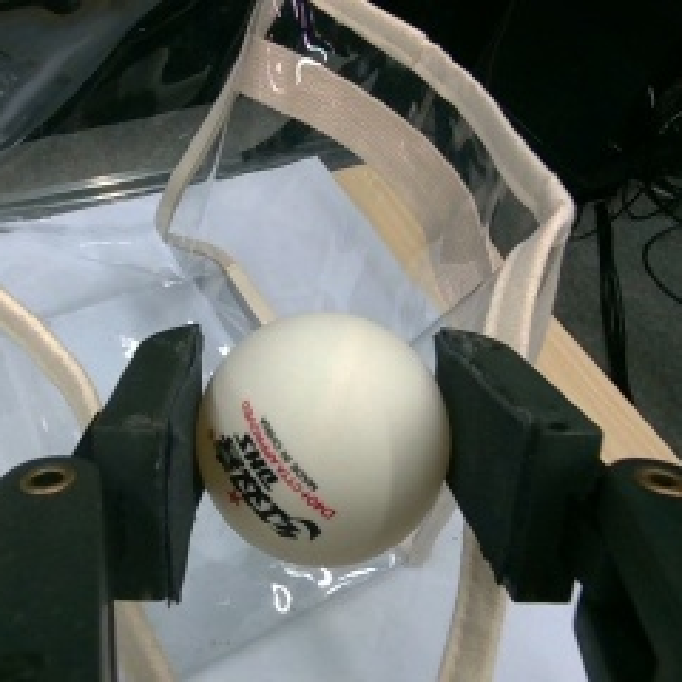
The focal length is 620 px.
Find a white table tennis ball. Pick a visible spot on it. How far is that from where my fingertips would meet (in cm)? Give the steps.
Where the fingertips would meet: at (317, 376), depth: about 11.2 cm
White table tennis ball: at (322, 433), depth: about 8.4 cm
Ahead = object depth - fingertip depth = 8.4 - 11.2 = -2.8 cm
Right of the fingertips: about -0.2 cm
Down from the fingertips: about 0.6 cm
Total distance = sqrt(ahead^2 + right^2 + down^2) = sqrt((-2.8)^2 + (-0.2)^2 + 0.6^2) = 2.9 cm
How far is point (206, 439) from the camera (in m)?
0.091
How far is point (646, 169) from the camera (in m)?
1.504
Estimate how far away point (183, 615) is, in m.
0.273
